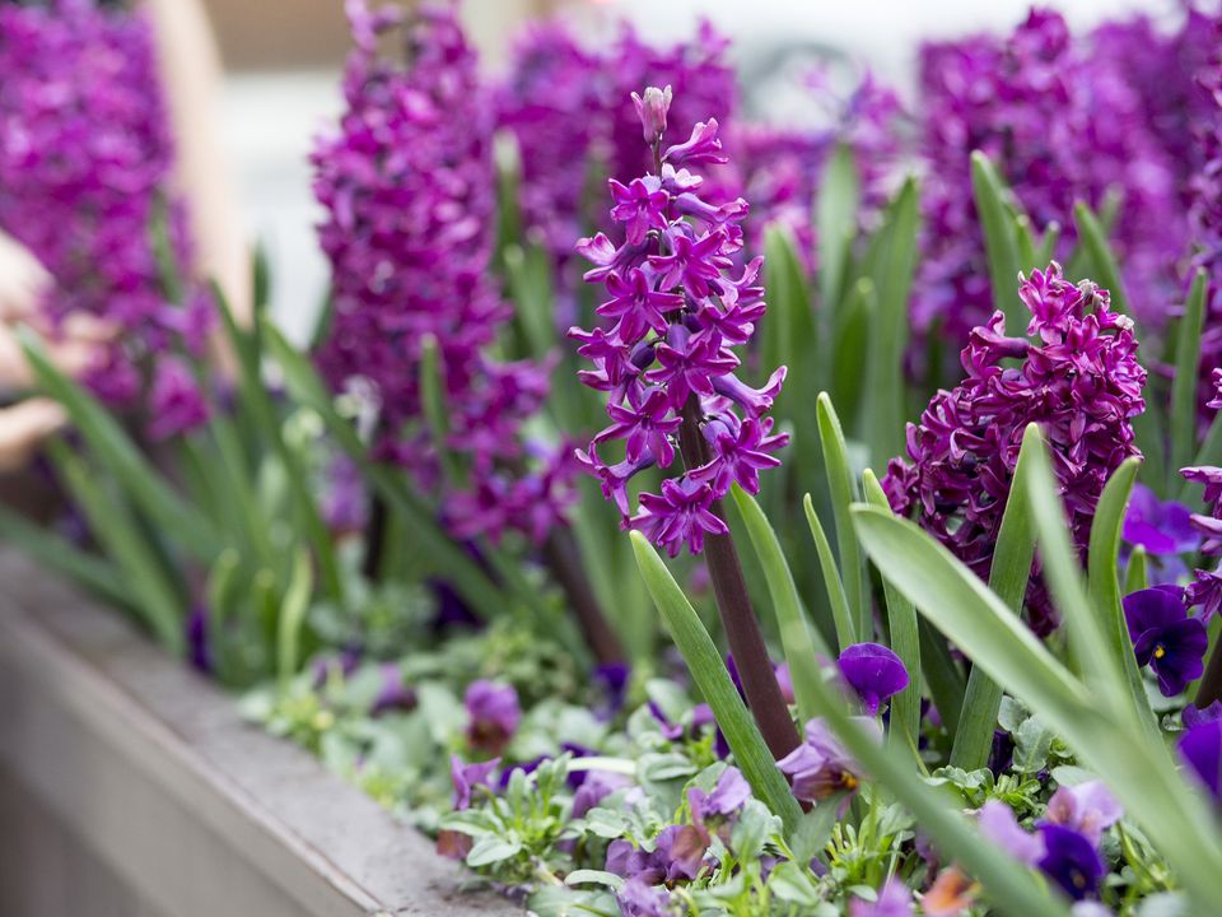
Query: Out of the small green leaf seen at (714, 685) and the spot at (1040, 191), which one is the farther away?
Result: The spot at (1040, 191).
Query: Out of the spot at (405, 273) and the green leaf seen at (1012, 597), which one is the farther away?
Result: The spot at (405, 273).
Query: Out of the spot at (428, 195) and the plant stalk seen at (742, 614), which one is the farther away?
Result: The spot at (428, 195).
Query: Out of the hyacinth flower spike seen at (682, 376) and the spot at (448, 278), which one is the farther away?
Result: The spot at (448, 278).
